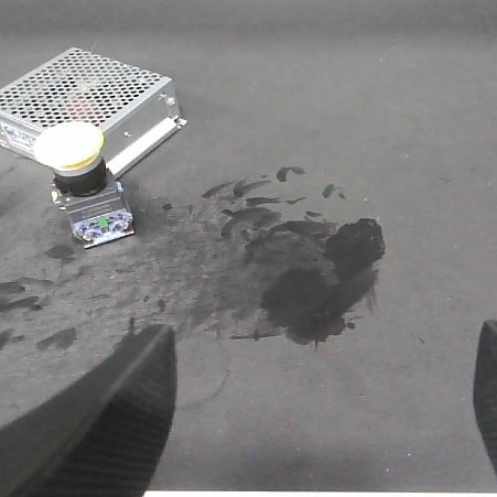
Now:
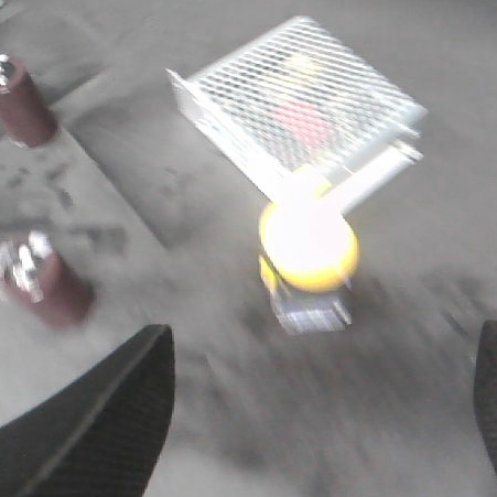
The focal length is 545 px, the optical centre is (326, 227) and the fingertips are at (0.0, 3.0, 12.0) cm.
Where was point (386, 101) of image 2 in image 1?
[147, 81]
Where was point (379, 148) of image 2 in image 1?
[151, 117]
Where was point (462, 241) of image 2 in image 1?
[231, 165]
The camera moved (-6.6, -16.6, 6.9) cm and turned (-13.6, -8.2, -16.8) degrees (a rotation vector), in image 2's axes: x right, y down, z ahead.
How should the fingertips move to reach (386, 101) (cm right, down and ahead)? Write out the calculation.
In image 1: (147, 81)
Lens distortion: small
With the camera's turn undone = (147, 81) rotated by (13.6, 8.2, 16.8) degrees = (287, -101)
Parallax in y = -101 − 101 = -202 px
Pixels from centre = -101 − 227 = -328 px
Depth = (focal length × move down − pixels from centre × move ahead) / parallax = (545 × (-16.6) − (-328) × 6.9) / (-202) = (-9047 − (-2263.2)) / (-202) = -6783.8 / (-202) = 33.6 cm
Right of the camera = (x − centre x) × depth / focal length = (386 − 326) × 33.6 / 545 = 3.7 cm
Down from the camera = (y − centre y) × depth / focal length = (101 − 227) × 33.6 / 545 = -7.8 cm
From the fingertips = (right, down, depth) − fingertips = (3.7, -7.8, 33.6) − (0.0, 3.0, 12.0) = (3.7, -10.8, 21.6) cm
Would closing now pinch that exact spot? no
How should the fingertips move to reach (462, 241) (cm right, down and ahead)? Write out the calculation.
In image 1: (231, 165)
Lens distortion: small
With the camera's turn undone = (231, 165) rotated by (13.6, 8.2, 16.8) degrees = (348, 16)
Parallax in y = 16 − 241 = -225 px
Pixels from centre = 16 − 227 = -211 px
Depth = (focal length × move down − pixels from centre × move ahead) / parallax = (545 × (-16.6) − (-211) × 6.9) / (-225) = (-9047 − (-1455.9)) / (-225) = -7591.1 / (-225) = 33.7 cm
Right of the camera = (x − centre x) × depth / focal length = (462 − 326) × 33.7 / 545 = 8.4 cm
Down from the camera = (y − centre y) × depth / focal length = (241 − 227) × 33.7 / 545 = 0.9 cm
From the fingertips = (right, down, depth) − fingertips = (8.4, 0.9, 33.7) − (0.0, 3.0, 12.0) = (8.4, -2.1, 21.7) cm
Would closing now pinch that exact spot? no
